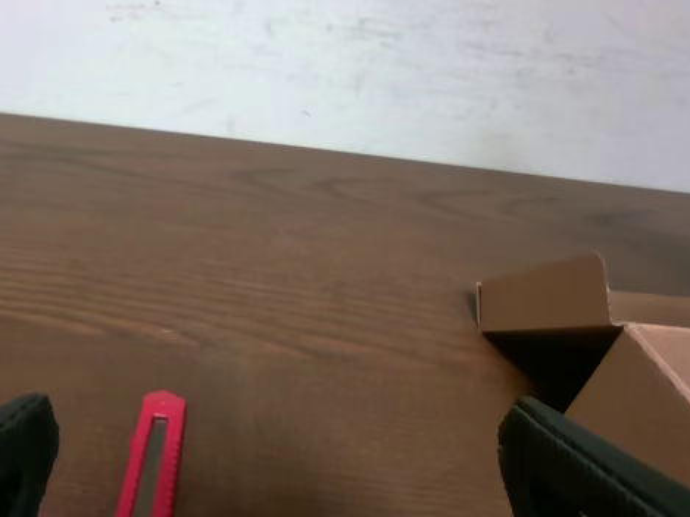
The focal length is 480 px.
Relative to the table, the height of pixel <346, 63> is 0.108 metres.
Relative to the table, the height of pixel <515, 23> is 0.169 metres.
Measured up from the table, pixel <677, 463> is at 0.078 metres.
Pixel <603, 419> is 0.055 metres above the table.
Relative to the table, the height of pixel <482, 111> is 0.074 metres.
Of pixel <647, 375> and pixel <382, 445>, pixel <647, 375> is higher.
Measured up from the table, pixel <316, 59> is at 0.108 metres.
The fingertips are 0.154 metres off the table.
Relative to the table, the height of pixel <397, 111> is 0.062 metres.
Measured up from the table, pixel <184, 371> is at 0.000 metres.
